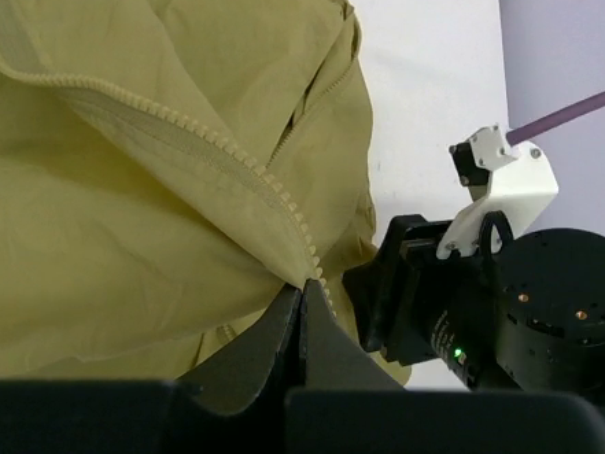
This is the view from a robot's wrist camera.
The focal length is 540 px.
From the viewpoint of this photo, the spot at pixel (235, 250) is 7 inches away.
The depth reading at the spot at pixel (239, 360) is 3 inches.
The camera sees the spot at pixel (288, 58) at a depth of 16 inches.
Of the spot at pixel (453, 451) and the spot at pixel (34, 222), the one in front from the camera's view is the spot at pixel (453, 451).
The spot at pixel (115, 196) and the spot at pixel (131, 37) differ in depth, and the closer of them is the spot at pixel (115, 196).
